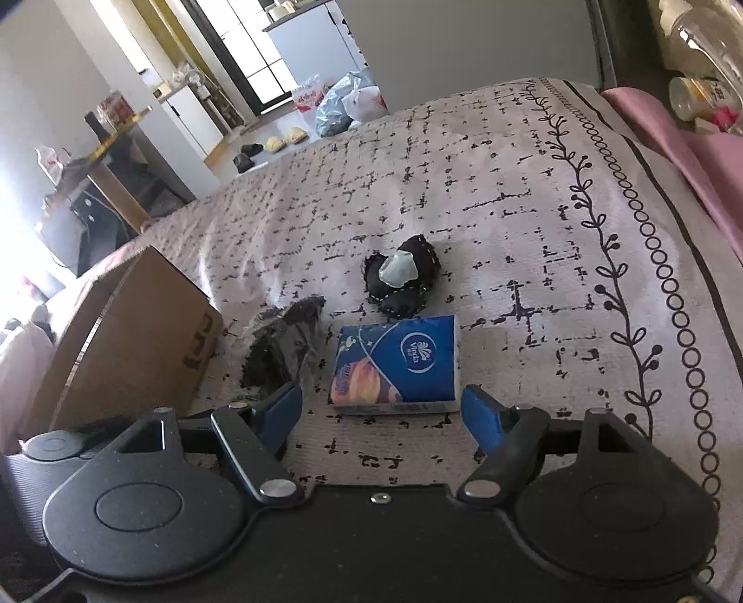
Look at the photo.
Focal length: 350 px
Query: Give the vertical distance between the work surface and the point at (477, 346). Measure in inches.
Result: Its height is 0.0 in.
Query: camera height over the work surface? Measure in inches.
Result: The camera is at 6.5 in.
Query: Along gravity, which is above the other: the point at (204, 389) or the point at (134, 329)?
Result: The point at (134, 329) is higher.
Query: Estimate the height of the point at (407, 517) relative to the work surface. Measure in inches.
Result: Its height is 4.3 in.
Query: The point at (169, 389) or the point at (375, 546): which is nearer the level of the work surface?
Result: It's the point at (169, 389).
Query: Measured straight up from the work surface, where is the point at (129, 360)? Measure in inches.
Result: It's 3.4 in up.
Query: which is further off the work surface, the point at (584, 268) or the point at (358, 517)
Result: It's the point at (358, 517).
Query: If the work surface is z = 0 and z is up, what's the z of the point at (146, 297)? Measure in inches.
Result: Its height is 3.7 in.
